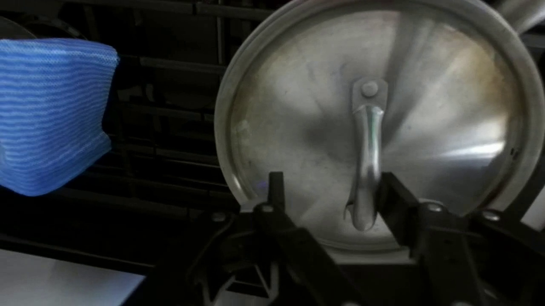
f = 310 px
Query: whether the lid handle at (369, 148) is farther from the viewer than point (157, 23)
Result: no
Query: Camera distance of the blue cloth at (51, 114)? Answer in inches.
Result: 10.5 in
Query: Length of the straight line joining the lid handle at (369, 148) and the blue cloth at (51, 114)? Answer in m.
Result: 0.264 m
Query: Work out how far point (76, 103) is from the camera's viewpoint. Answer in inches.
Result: 11.0 in
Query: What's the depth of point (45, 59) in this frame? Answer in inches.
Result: 9.3 in
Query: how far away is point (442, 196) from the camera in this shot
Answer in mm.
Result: 198 mm
